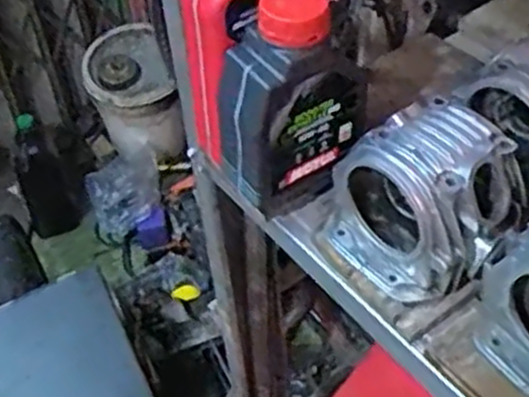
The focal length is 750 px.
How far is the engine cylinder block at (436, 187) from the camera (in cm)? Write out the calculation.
Endpoints: (489, 120), (363, 275)
True span ≈ 15.9 cm
Span in pixels = √((489 - 363)² + (275 - 120)²) = 200 px
Depth = focal length · true span / span in pixels = 750 · 15.9 / 200 = 59.6 cm
